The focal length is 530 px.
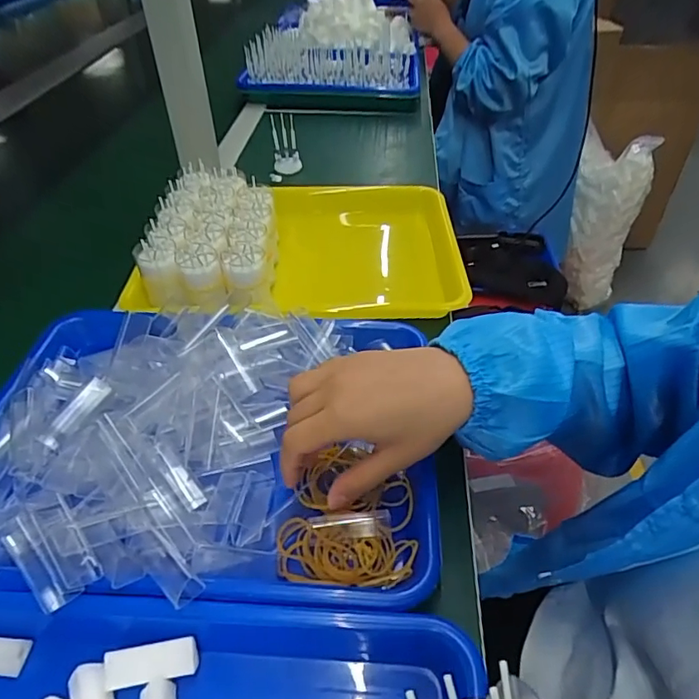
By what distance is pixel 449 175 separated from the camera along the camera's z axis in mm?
1242

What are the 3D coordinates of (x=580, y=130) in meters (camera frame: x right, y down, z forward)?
(0.558, -0.526, 1.262)

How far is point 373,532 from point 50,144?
108.0 centimetres

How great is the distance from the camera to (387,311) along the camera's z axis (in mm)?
498

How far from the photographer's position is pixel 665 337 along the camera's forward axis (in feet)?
1.102

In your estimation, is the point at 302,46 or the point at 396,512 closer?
the point at 396,512

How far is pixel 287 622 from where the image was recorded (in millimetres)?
289

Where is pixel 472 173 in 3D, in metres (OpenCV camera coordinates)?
(0.286, -0.407, 1.222)

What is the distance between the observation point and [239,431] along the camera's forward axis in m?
0.377

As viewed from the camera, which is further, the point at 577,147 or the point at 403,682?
the point at 577,147

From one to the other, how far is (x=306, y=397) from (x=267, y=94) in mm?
787

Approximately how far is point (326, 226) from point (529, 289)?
546 mm

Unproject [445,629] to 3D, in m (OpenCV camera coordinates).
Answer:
(0.053, 0.154, 0.285)

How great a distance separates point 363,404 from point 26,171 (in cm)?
113.7

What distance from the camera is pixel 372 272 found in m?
0.738

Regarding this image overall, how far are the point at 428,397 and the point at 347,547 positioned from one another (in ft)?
0.369

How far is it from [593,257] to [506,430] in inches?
55.04

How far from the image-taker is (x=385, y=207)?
26.12 inches

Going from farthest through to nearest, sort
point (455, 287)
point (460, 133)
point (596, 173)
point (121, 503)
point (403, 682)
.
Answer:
1. point (596, 173)
2. point (460, 133)
3. point (455, 287)
4. point (121, 503)
5. point (403, 682)

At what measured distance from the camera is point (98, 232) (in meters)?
1.234

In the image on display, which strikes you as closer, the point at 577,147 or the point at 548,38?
the point at 548,38

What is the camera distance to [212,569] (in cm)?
32.1

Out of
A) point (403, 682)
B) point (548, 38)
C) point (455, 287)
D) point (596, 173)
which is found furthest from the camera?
point (596, 173)
